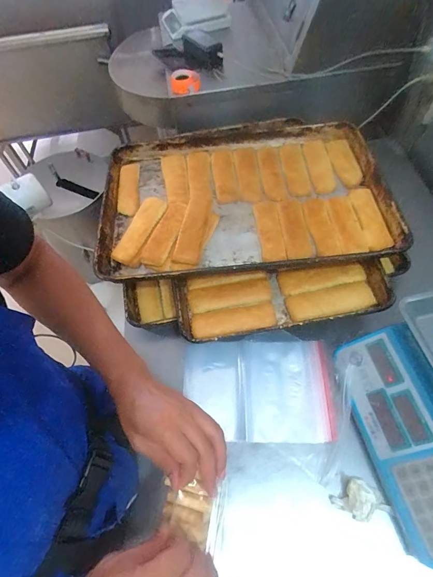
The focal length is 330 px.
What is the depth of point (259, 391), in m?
0.61
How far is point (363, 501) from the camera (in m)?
0.49
